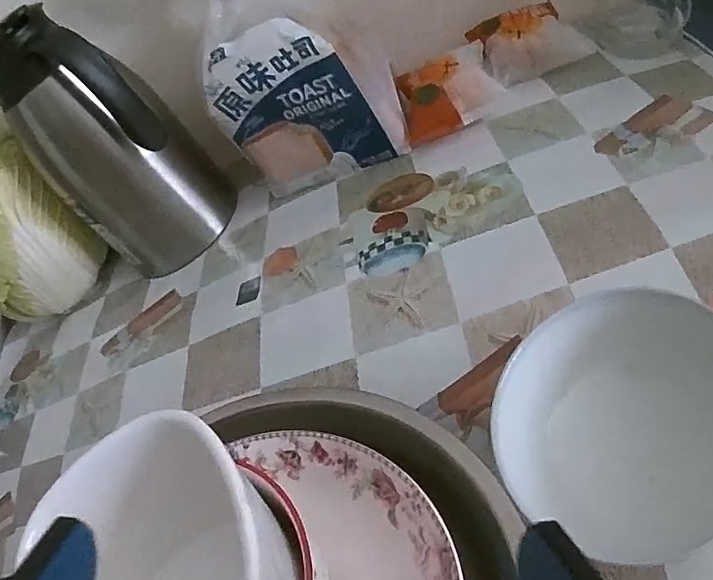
The estimated depth of point (421,242) from the camera is 36.4 centimeters.
Point (647,521) has a depth from the camera of 18.2 centimeters.
Between point (119,537) and point (143,22), the one more in the foreground is point (119,537).
Taking point (639,384) as the reference, point (64,422) is farther away by 20.6 centimeters.
The image puts point (165,163) at a depth of 44.1 centimeters.
Between point (119,537) and point (421,242), the distance is 26.2 centimeters.
Measured point to point, point (639,384) and point (647,521) are 5.9 centimeters apart.
